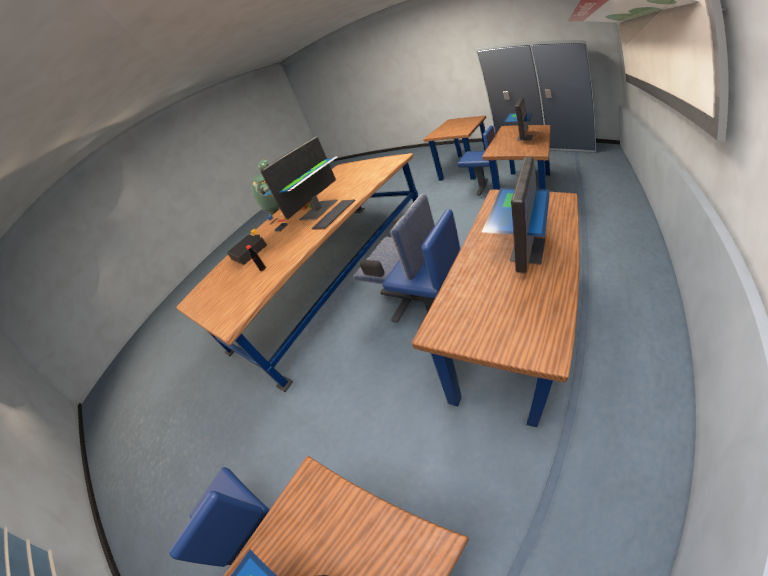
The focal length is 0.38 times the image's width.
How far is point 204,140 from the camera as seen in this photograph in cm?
484.7

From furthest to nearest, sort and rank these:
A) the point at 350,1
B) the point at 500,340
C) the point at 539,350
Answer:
1. the point at 350,1
2. the point at 500,340
3. the point at 539,350

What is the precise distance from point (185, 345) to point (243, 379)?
1.521 metres

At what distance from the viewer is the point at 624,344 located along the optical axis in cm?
152.8

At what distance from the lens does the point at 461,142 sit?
17.925ft

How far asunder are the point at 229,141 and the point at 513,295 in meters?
6.594

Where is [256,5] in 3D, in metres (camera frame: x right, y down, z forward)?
(-1.443, -3.197, 1.988)

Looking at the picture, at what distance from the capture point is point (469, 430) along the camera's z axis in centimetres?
156.8

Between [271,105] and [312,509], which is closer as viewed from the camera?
[312,509]

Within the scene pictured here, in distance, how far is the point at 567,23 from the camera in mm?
2739

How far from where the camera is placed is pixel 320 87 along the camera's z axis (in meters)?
5.993

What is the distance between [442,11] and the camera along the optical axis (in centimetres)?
360.1

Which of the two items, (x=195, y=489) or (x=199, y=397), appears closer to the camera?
(x=195, y=489)

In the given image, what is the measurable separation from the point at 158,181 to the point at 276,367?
4.726 meters

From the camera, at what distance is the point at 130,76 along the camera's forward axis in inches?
71.00

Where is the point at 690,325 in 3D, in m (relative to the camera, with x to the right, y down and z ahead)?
(2.248, 0.275, 1.296)

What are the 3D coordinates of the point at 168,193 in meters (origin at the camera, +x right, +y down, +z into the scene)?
(-4.229, -1.854, 4.476)

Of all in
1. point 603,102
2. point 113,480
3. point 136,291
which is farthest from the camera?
point 136,291

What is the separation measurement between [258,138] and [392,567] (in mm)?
7543

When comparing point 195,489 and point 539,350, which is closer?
point 539,350

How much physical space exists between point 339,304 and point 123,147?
204.92 inches

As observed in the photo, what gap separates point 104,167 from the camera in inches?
127.40

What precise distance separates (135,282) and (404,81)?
670.1cm
